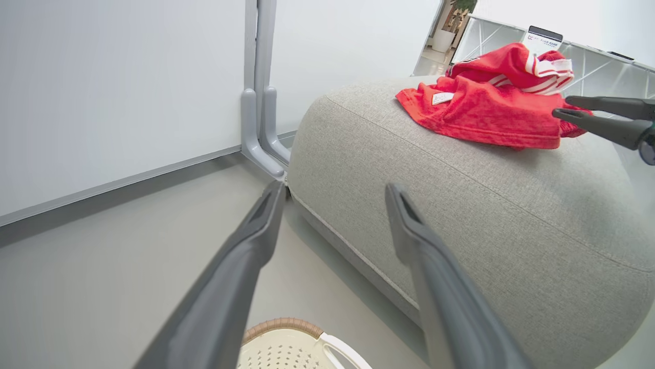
From where the picture was taken, the seat at pixel column 460, row 215 is about 0.310m away.
From where the picture was taken, the spot at pixel column 557, row 17 is about 2.519m away.
From where the picture was taken, the spot at pixel column 306, row 188 is about 0.491m away.
From where the picture was taken, the spot at pixel column 499, row 143 is about 0.320m away.
From where the picture was taken, the spot at pixel column 565, row 264 is about 0.257m away.
From where the picture was taken, the spot at pixel column 337, row 218 is about 0.451m away.
